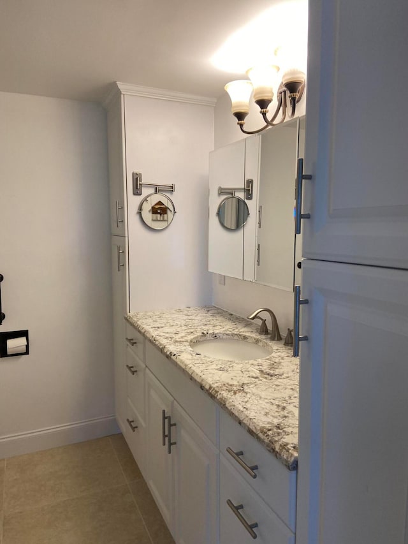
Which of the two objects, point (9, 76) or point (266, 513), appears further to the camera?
point (9, 76)

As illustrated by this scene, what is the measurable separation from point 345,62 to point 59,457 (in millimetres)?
2763

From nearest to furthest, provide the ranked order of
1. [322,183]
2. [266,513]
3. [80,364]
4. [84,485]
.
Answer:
[322,183], [266,513], [84,485], [80,364]

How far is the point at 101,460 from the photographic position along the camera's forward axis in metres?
2.58

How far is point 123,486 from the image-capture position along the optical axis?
7.59ft

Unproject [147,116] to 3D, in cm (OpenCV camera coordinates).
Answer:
(-33, -92, 234)

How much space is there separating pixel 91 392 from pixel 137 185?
1.50 metres

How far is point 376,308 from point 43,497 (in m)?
2.31

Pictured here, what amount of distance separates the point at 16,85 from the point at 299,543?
2530 millimetres

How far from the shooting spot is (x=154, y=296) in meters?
2.48

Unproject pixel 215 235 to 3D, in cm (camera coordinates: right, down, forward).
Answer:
(7, -22, 237)

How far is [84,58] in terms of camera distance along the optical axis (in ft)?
6.26

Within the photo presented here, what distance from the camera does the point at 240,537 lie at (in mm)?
1173

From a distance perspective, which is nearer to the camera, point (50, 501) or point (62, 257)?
point (50, 501)

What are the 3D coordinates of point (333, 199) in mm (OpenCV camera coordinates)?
(248, -138, 757)

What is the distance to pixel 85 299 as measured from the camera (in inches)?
107

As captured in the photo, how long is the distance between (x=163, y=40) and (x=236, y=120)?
2.24ft

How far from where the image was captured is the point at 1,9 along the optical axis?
1466mm

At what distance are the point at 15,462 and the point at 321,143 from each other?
2.74m

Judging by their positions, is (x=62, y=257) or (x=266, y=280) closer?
(x=266, y=280)

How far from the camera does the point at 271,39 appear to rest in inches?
65.2

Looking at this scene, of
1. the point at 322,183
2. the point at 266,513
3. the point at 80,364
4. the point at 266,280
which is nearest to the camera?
the point at 322,183

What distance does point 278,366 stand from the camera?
1530mm
